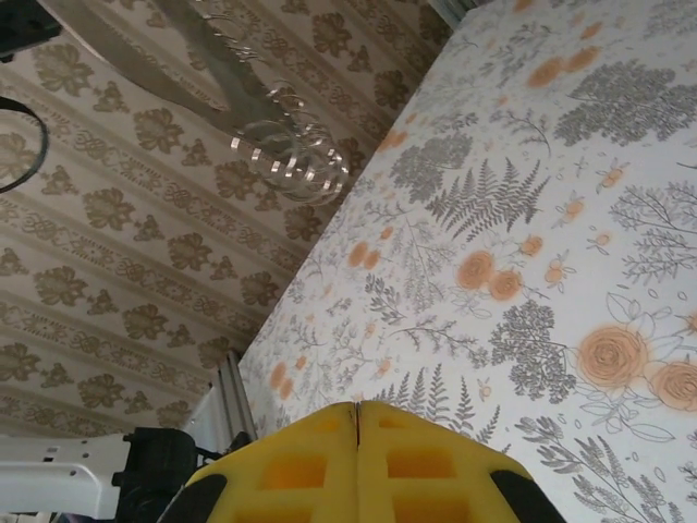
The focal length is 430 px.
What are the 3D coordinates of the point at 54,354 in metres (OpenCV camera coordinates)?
(-0.473, 0.149, 0.670)

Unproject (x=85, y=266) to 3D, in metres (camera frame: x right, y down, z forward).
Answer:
(-0.411, 0.008, 0.651)

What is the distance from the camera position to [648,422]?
0.763 ft

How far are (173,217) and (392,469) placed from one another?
683mm

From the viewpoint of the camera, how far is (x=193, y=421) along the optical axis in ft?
2.47

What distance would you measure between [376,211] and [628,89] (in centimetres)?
32.5

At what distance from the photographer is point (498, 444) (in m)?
0.29

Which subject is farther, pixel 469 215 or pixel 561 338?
pixel 469 215

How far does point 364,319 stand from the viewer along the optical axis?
497 mm

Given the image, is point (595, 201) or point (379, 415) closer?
point (379, 415)

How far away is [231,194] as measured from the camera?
2.301 feet

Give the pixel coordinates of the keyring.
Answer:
[281, 147]

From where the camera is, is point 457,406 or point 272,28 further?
point 272,28

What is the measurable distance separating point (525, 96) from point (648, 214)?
0.23 meters

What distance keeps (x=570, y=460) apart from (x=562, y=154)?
10.08 inches

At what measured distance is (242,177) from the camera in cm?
69.9

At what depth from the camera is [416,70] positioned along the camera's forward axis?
2.484 ft

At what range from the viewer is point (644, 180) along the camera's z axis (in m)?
0.31
